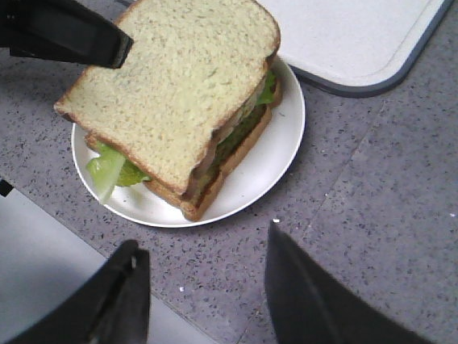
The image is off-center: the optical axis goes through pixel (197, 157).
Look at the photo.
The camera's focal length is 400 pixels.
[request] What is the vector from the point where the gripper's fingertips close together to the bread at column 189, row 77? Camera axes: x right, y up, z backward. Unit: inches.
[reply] -0.3, 3.3, -5.7
